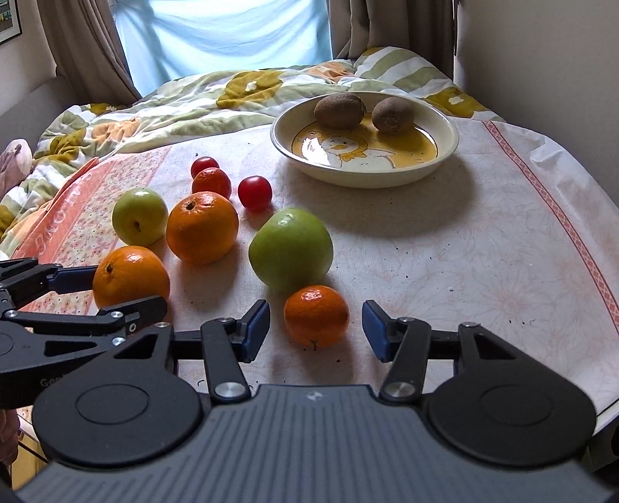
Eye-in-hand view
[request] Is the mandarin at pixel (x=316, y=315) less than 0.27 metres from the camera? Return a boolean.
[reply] true
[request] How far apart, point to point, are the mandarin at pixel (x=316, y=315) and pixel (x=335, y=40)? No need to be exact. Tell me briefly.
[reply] Straight-line distance, the mandarin at pixel (x=316, y=315) to pixel (x=335, y=40): 1.39 metres.
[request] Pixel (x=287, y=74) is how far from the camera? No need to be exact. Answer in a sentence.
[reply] Seen from the camera, pixel (x=287, y=74) lies at a depth of 0.88 metres.
